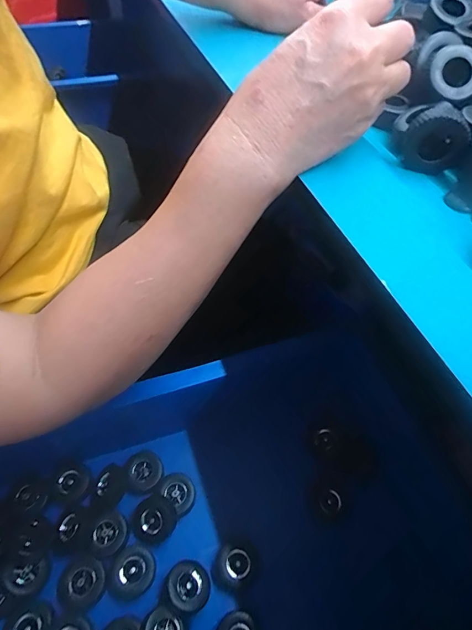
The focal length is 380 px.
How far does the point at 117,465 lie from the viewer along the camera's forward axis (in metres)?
0.379

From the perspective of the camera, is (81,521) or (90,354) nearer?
(90,354)

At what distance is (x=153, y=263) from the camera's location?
0.759ft

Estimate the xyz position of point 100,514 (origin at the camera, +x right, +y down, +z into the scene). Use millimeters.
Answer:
(-131, 192, 367)

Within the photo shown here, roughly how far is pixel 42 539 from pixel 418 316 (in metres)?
0.381

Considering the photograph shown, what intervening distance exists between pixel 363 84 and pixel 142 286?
6.78 inches

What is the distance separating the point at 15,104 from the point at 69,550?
38.1cm

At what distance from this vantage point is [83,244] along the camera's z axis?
0.378m

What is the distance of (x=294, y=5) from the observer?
1.242 ft

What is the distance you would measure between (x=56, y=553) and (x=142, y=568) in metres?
0.084

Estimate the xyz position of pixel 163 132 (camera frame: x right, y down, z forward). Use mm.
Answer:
(-135, -337, 703)

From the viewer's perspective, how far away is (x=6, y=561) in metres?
0.326

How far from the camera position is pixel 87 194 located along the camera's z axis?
0.383 m

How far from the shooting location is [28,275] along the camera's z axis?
0.338 m

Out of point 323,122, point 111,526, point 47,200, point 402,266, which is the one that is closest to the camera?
point 402,266

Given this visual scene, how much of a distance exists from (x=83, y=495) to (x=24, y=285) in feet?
0.693

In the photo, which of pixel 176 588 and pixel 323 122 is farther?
pixel 176 588

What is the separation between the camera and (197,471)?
1.302 feet

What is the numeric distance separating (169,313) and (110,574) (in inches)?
10.75

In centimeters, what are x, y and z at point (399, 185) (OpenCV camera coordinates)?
(10.8, -8.5, 24.9)

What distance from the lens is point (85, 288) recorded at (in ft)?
0.779

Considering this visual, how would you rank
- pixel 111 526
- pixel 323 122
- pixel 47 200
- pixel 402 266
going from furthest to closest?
pixel 111 526, pixel 47 200, pixel 323 122, pixel 402 266

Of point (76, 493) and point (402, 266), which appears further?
point (76, 493)
